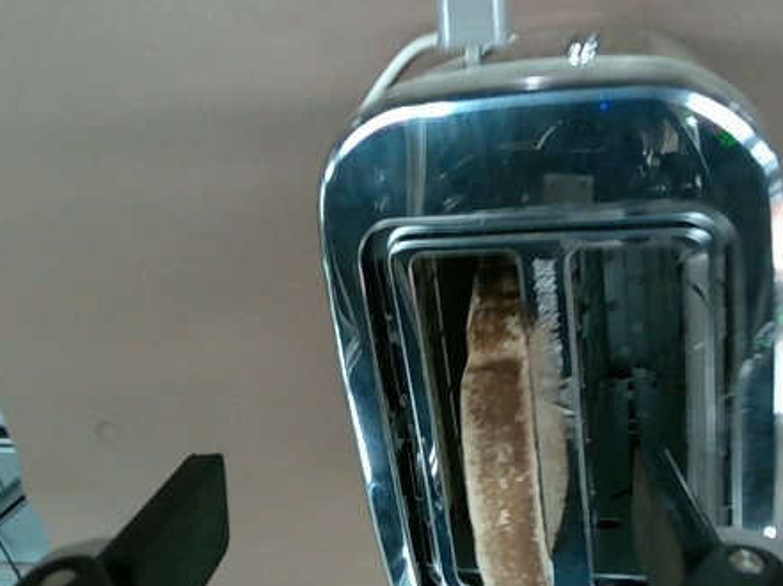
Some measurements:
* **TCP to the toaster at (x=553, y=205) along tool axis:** 0.05 metres
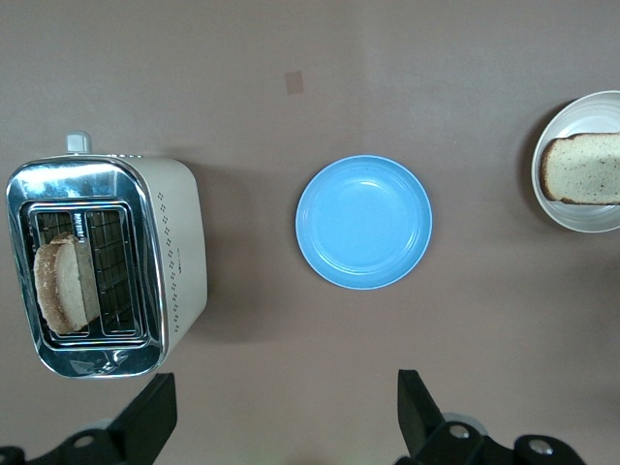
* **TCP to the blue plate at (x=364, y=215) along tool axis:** 0.40 metres
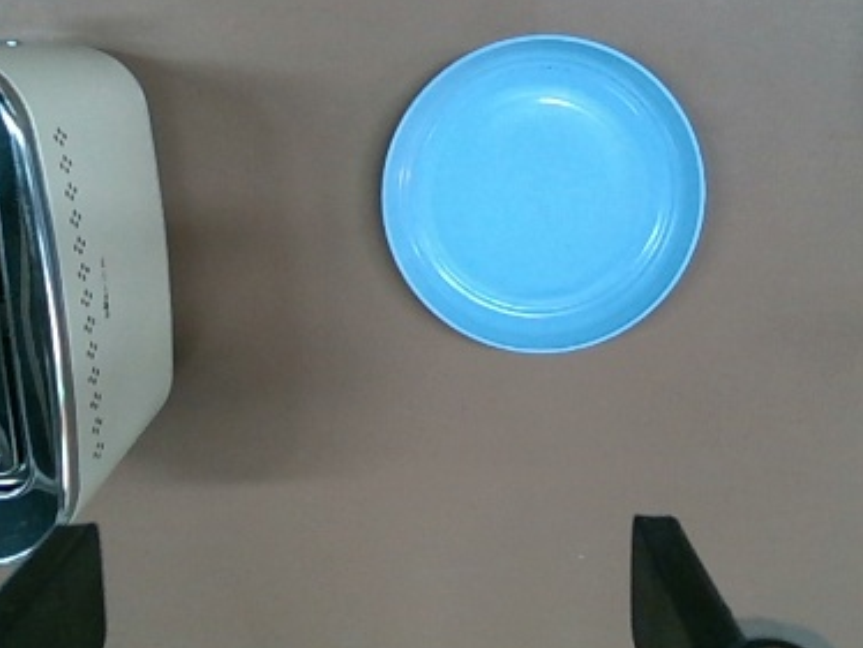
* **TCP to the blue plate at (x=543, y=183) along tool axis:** 0.41 metres
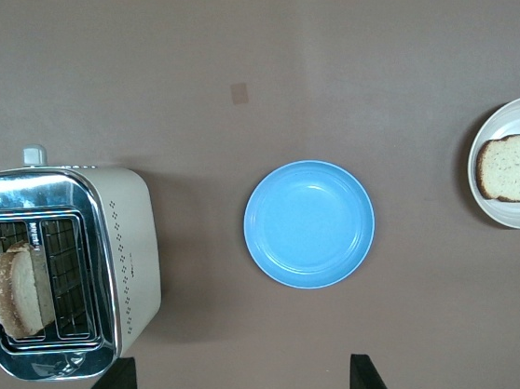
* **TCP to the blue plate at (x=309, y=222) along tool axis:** 0.41 metres
